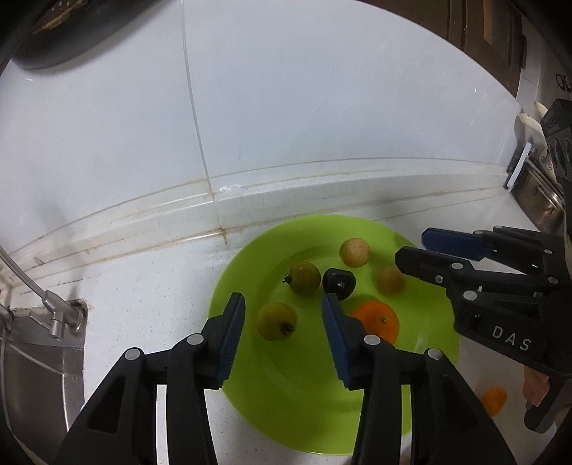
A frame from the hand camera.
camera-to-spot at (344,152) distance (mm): 222
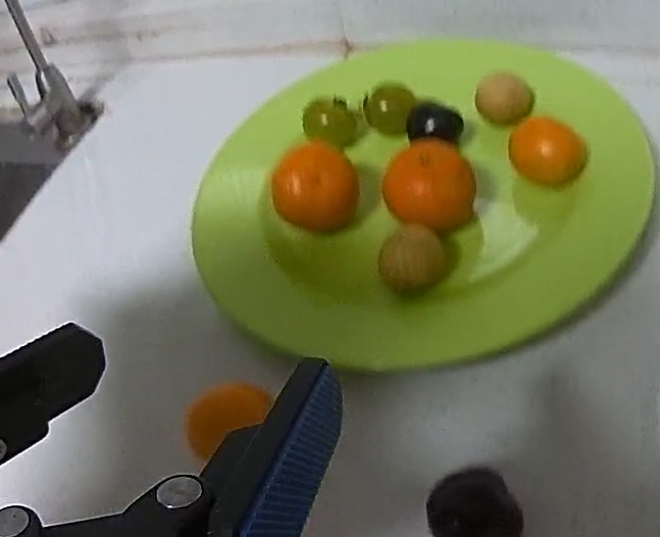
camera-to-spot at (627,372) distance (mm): 208
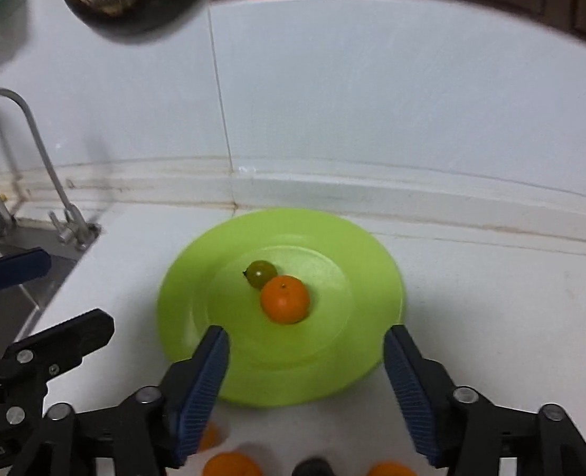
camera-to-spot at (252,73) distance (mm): 301
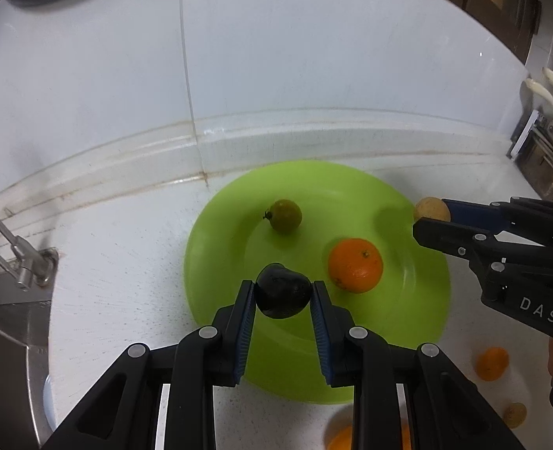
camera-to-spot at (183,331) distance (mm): 152
